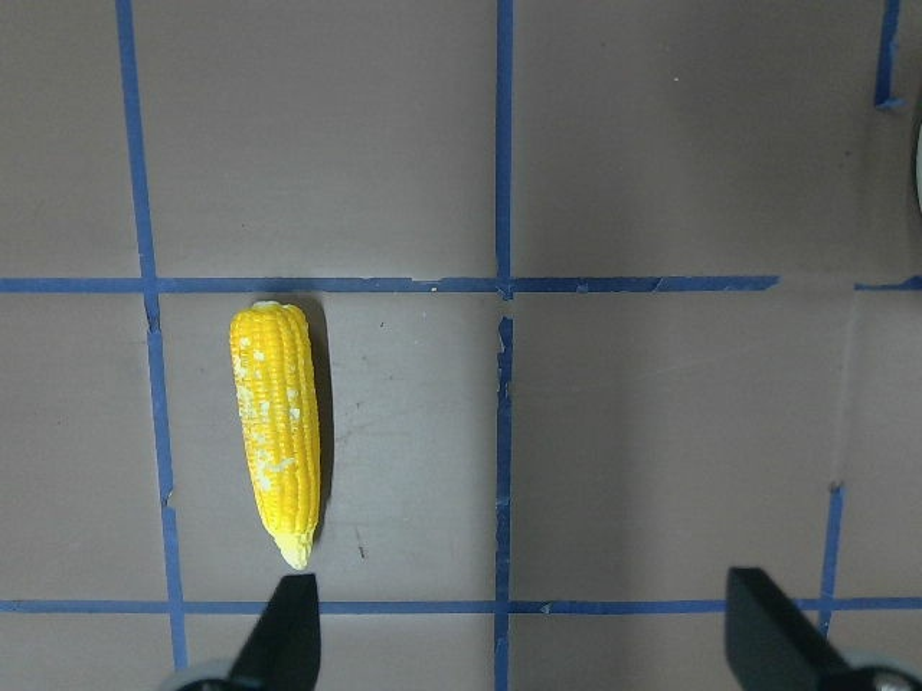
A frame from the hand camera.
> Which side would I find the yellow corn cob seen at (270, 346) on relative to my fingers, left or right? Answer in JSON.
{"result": "left"}
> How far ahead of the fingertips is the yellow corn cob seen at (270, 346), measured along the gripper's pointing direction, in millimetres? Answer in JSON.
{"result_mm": 273}
